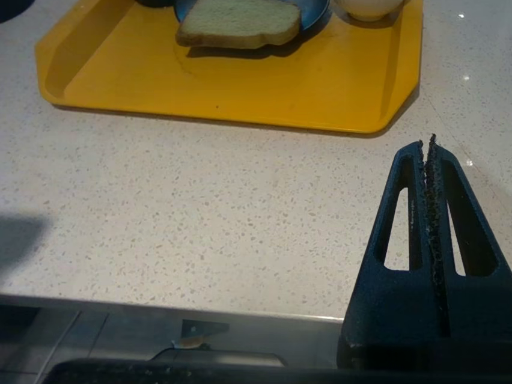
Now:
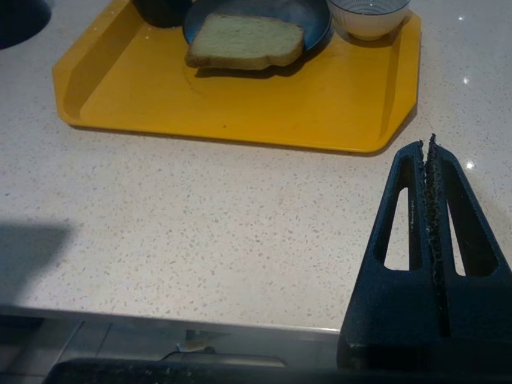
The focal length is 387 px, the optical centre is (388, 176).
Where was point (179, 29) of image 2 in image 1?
[170, 8]
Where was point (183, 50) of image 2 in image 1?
[174, 29]
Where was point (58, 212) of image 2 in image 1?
[38, 194]
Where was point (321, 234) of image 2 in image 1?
[317, 218]
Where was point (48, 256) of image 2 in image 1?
[26, 240]
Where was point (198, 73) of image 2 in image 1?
[190, 53]
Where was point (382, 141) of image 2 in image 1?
[383, 122]
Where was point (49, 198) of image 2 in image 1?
[29, 179]
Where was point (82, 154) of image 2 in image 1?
[66, 134]
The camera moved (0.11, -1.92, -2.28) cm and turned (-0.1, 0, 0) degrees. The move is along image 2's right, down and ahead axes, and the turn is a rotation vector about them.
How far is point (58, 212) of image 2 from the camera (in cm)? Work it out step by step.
Same point in image 1: (38, 194)
Lens distortion: too large to triangulate
Depth by eye ≈ 37.8 cm
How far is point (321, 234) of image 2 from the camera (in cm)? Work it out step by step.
Same point in image 1: (317, 218)
Lens distortion: small
With the camera's turn undone = (317, 218) rotated by (0.1, 0, 0) degrees = (317, 217)
Shift in y = 217 - 234 = -17 px
Pixels from centre = 217 - 176 = 41 px
Depth = (focal length * move down - pixels from centre * move ahead) / shift = (387 * (-1.92) - 41 * (-2.28)) / (-17) = (-743.04 - (-93.48)) / (-17) = -649.56 / (-17) = 38.2 cm
